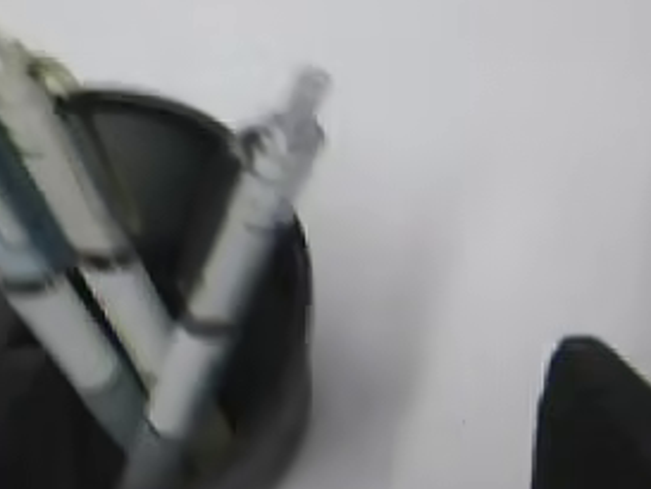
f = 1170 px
Q: please estimate depth for point (10, 32)
I need it in centimeters.
A: 32 centimeters
Q: Depth of point (640, 459) from the viewer? I need it in centimeters.
A: 9 centimeters
Q: 50 centimeters — is point (70, 5) closer than that to the camera? Answer yes or no.
A: yes
Q: Depth order question: does point (213, 289) come after point (470, 175) going away from the camera? Answer yes or no.
A: no
Q: How far is point (640, 459) away from point (84, 323)? I need it in centimeters.
A: 12 centimeters
Q: Verify: point (84, 323) has smaller depth from the camera than point (53, 58). Answer yes or no.
A: yes
Q: Give the 3D distance separating point (213, 289) and point (10, 32). I need it in centimeters.
A: 16 centimeters
